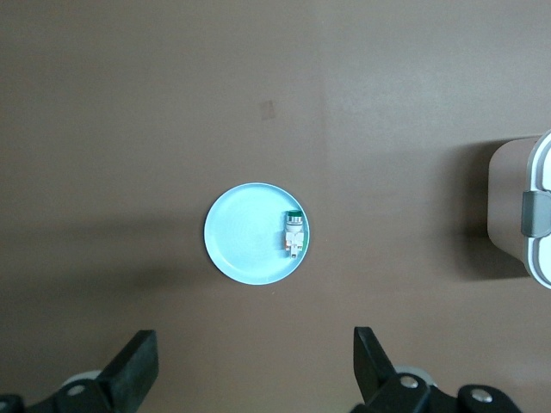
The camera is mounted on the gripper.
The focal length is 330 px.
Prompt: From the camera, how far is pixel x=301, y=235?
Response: 57.2 centimetres.

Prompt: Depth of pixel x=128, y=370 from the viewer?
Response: 12.2 centimetres.

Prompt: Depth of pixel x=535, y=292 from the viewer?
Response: 62.9 centimetres.

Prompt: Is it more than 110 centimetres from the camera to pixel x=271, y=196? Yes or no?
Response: No.

